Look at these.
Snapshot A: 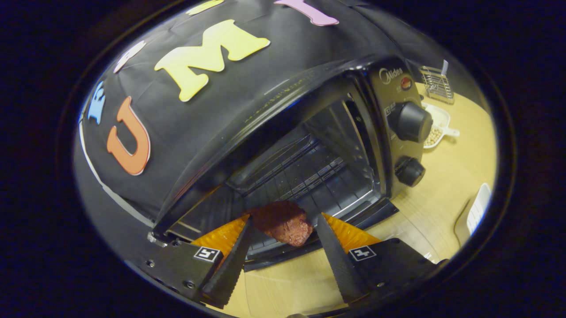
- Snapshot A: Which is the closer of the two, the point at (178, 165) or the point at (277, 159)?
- The point at (277, 159)
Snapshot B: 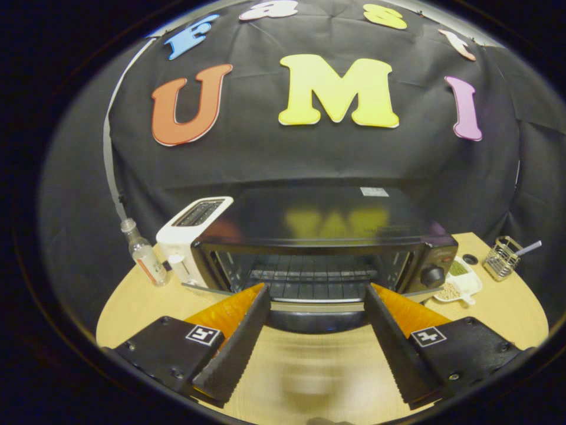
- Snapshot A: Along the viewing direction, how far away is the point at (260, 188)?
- Approx. 29.5 cm
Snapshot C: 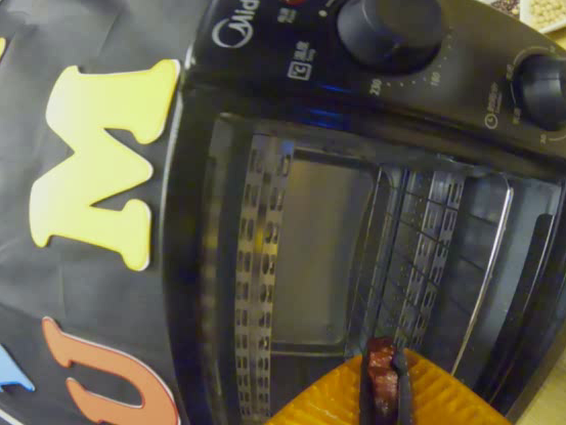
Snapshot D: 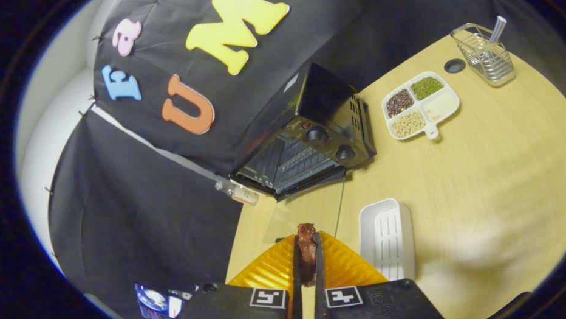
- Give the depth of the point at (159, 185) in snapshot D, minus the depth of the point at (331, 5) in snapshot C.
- 95.0 cm
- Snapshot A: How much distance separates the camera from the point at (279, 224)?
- Approx. 16.0 cm
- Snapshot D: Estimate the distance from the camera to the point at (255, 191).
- Approx. 81.8 cm
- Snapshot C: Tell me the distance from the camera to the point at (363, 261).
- Approx. 32.6 cm
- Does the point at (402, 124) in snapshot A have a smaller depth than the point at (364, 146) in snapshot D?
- Yes
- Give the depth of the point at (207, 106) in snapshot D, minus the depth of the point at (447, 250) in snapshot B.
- 66.1 cm
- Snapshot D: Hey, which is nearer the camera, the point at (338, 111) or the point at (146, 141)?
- The point at (338, 111)
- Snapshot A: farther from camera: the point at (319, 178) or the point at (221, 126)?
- The point at (221, 126)
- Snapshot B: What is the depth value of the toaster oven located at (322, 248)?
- Approx. 18.5 cm
